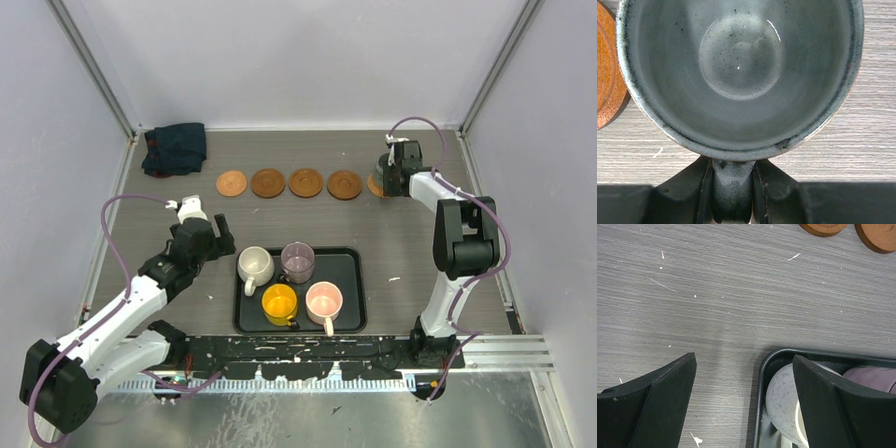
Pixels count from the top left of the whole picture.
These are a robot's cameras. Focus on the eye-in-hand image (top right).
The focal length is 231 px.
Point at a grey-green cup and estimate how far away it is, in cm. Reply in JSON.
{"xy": [740, 58], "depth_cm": 11.5}
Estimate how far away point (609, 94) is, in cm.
16.4
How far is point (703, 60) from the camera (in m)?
0.114
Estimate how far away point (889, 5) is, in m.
0.167
